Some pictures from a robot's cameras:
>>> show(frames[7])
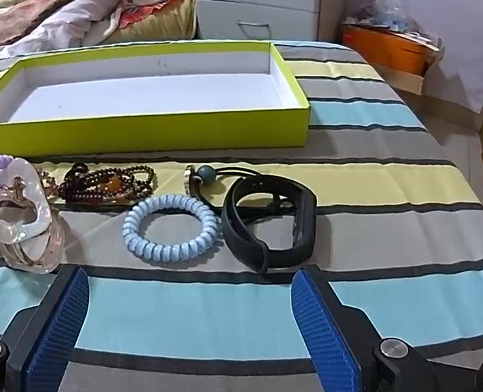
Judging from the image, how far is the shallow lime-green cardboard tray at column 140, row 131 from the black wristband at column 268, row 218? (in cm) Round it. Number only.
11

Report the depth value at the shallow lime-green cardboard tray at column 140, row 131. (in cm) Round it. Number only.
27

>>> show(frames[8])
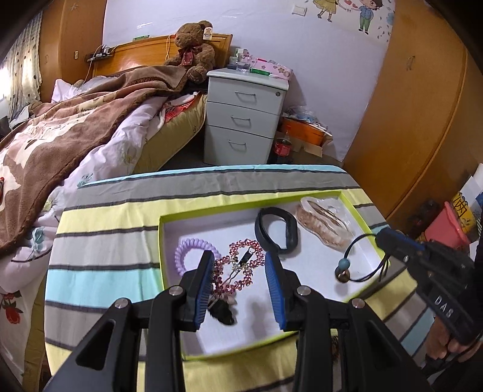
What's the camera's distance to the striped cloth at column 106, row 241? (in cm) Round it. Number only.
19

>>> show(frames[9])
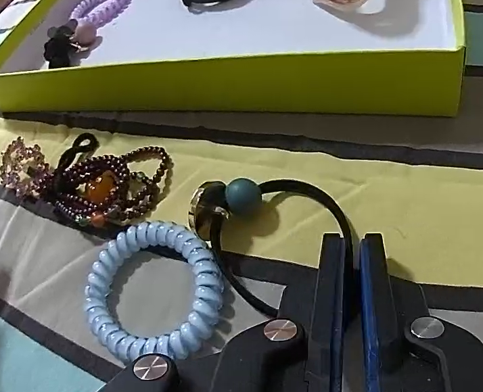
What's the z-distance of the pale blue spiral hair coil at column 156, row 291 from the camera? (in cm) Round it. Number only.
14

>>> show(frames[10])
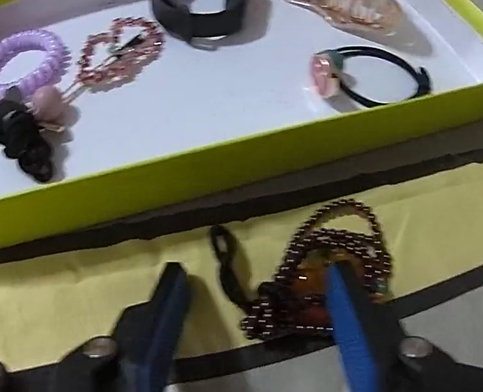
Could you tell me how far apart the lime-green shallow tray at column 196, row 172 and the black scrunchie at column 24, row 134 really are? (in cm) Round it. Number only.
7

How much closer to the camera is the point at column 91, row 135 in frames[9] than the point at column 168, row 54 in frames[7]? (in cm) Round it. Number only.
18

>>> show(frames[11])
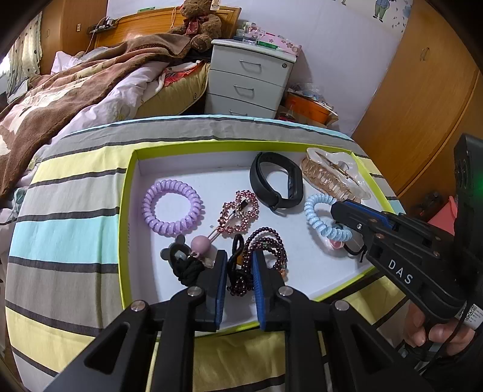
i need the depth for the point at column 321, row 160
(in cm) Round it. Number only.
18

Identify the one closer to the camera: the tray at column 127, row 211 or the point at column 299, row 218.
tray at column 127, row 211

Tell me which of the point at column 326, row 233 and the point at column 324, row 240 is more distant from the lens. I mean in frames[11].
point at column 324, row 240

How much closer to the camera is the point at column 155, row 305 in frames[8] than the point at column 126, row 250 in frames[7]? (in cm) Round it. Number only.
14

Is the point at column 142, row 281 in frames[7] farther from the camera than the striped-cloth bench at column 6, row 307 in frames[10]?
Yes.

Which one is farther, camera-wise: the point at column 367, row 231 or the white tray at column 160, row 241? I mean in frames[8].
point at column 367, row 231

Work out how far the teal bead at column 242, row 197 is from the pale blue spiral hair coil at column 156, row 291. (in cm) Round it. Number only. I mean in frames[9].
5

